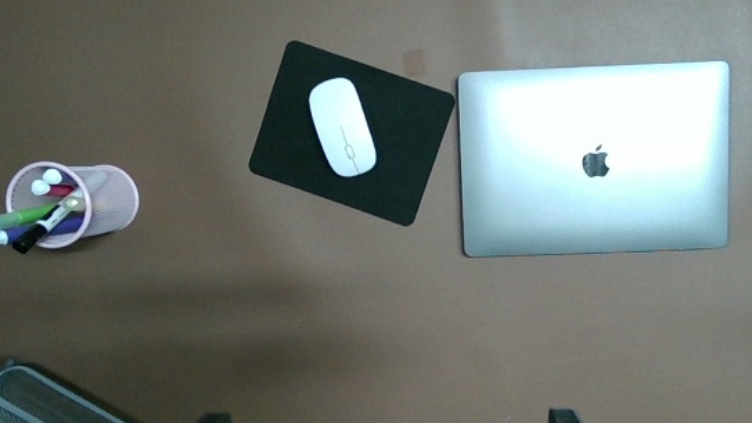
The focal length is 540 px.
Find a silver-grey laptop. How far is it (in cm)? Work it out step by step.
Pixel: (603, 158)
Opposite edges: (462, 164), (727, 154)
Apparent size = √((727 - 462)² + (164 - 154)²) = 265 px
Physical size ≈ 30.0 cm
Depth = focal length · physical size / apparent size = 540 · 30.0 / 265 = 61.1 cm
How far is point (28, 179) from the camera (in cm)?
54.9
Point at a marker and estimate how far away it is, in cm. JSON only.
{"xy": [4, 237], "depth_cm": 53.1}
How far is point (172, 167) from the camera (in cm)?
64.1
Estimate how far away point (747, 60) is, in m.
0.60
